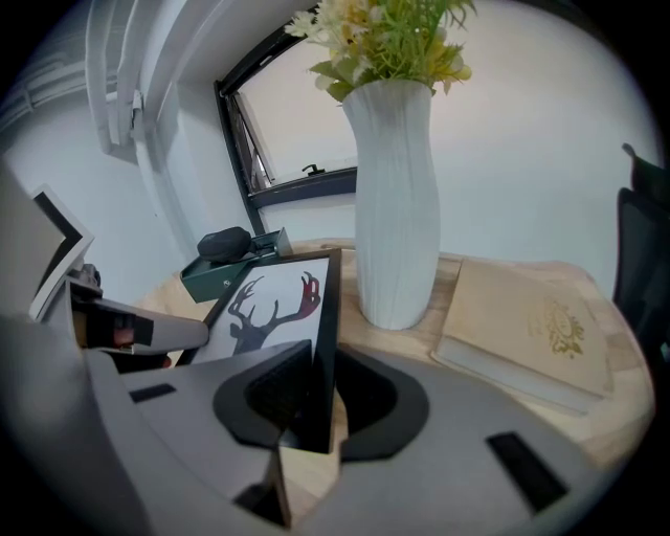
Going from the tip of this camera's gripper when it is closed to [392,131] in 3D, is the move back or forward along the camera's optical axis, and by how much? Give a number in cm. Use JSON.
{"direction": "back", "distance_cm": 2.0}

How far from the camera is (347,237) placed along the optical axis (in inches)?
32.30

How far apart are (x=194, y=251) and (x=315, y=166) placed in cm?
132.3

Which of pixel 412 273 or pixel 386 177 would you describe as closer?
pixel 386 177

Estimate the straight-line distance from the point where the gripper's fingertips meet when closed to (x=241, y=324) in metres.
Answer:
0.084

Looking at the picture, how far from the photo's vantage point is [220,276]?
279 millimetres

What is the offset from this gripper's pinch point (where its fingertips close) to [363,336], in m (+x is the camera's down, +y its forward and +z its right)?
(0.029, 0.072, 0.048)

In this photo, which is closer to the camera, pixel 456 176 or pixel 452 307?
pixel 452 307

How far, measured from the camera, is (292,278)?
0.543 feet

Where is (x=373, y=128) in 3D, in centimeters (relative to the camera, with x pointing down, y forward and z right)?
(-10.1, 9.0, 3.2)

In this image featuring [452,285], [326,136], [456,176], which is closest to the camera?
[452,285]

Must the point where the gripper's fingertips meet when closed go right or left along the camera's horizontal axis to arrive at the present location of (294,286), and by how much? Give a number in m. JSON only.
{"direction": "left", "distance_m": 0.028}

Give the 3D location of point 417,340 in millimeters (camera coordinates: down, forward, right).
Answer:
(83, 158, 100)

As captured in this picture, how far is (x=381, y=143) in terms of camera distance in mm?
95

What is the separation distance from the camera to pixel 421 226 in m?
0.116

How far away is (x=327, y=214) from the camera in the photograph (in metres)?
0.801

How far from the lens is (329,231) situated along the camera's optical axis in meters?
0.860

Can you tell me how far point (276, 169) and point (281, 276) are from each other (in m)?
1.057

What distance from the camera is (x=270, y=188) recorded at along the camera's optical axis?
2.798ft

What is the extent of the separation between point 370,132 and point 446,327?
17.3cm

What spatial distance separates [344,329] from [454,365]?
5.12 inches

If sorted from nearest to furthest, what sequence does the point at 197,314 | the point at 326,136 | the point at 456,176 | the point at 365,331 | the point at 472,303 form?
the point at 472,303 → the point at 365,331 → the point at 197,314 → the point at 456,176 → the point at 326,136

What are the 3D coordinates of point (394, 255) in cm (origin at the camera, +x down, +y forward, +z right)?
(-1.1, 13.2, 5.7)

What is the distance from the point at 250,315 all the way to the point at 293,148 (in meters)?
0.987

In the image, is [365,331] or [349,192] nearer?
[365,331]

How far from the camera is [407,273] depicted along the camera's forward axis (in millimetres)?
137

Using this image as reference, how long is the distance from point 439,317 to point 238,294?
0.245 metres
